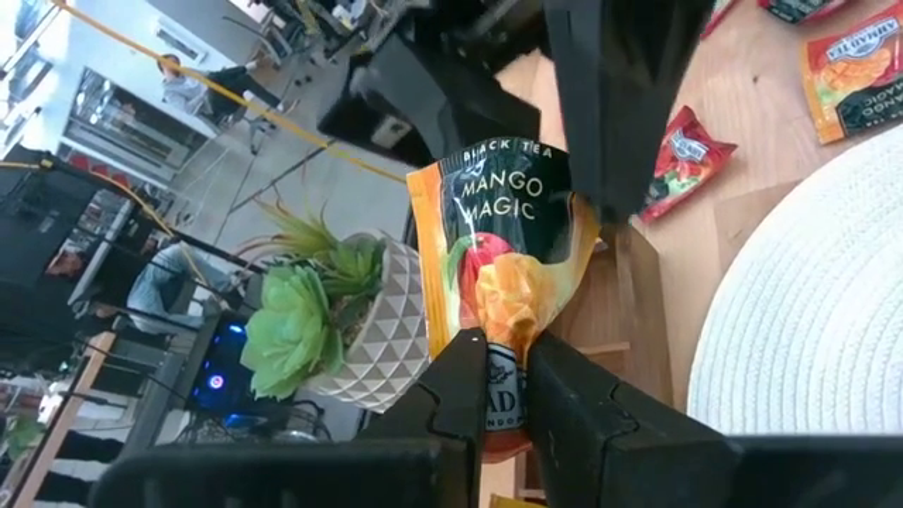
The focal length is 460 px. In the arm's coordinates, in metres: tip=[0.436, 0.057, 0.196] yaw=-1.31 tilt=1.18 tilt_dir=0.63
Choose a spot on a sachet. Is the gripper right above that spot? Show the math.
Sachet: pixel (510, 315)
Going straight down, the gripper lands at: (497, 338)
Gap right in the image ≈ 0.013 m
Gap up in the image ≈ -0.006 m (measured parallel to the ground, though from here the point appears above the landing spot)
Image right, in the arm's axes = (cos(yaw), sin(yaw)) = (cos(-1.31), sin(-1.31)) = (0.258, -0.966)
Image up, in the arm's axes = (-sin(yaw), cos(yaw)) = (0.966, 0.258)
Move = gap right × image right + gap up × image up = 0.013 × (0.258, -0.966) + (-0.006) × (0.966, 0.258) = (-0.002, -0.014) m
Goal = tip + move = (0.436, 0.057) + (-0.002, -0.014) = (0.434, 0.043) m
Length of the move = √((-0.002)² + (-0.014)²) = 0.014 m
Lined up (within 0.02 m)? 0.014 < 0.02, so yes
